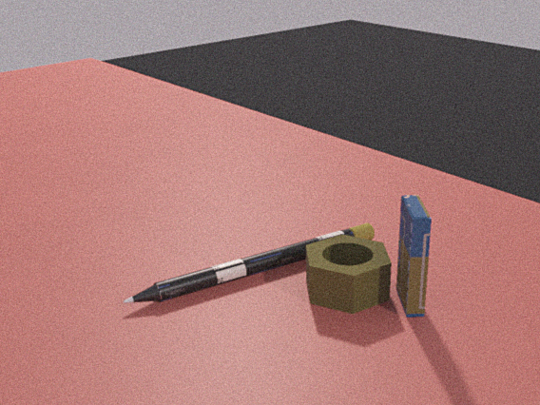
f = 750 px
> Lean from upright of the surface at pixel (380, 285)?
0 deg
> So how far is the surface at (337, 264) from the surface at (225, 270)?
59mm
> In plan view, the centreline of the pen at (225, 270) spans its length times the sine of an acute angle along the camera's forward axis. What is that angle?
30 deg
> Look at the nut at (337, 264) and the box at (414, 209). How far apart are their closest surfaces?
5mm
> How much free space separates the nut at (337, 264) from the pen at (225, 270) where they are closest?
17mm
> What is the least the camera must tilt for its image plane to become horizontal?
67 deg
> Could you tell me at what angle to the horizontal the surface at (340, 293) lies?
90 deg
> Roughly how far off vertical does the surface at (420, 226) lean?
0 deg
